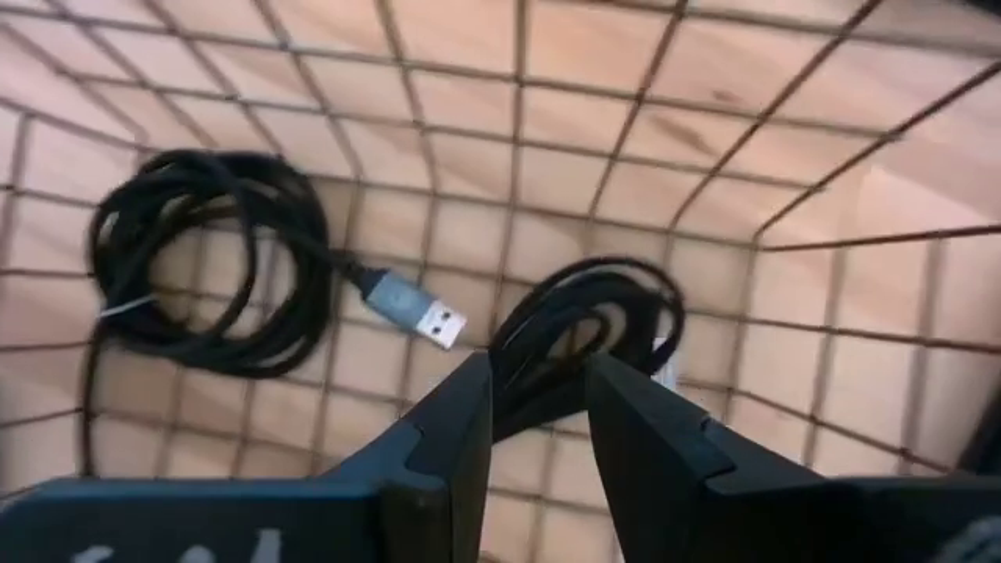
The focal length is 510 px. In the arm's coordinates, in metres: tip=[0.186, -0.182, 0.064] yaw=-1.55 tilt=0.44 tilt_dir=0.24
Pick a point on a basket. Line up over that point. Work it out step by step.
Basket: pixel (704, 139)
Going straight down, the gripper lands at: (546, 352)
Offset right in the picture ~ 0.061 m
Offset up in the picture ~ 0.079 m
Picture right, in the arm's axes = (cos(yaw), sin(yaw)) = (cos(-1.55), sin(-1.55)) = (0.021, -1.000)
Picture up, in the arm's axes = (-sin(yaw), cos(yaw)) = (1.000, 0.021)
Move = offset right * picture right + offset up * picture up = 0.061 * (0.021, -1.000) + 0.079 * (1.000, 0.021) = (0.080, -0.059) m
Goal = tip + move = (0.186, -0.182) + (0.080, -0.059) = (0.266, -0.241) m
Distance to move = sqrt(0.080**2 + (-0.059)**2) = 0.099 m
Lined up already (within 0.02 m)? 0.099 >= 0.02, so no
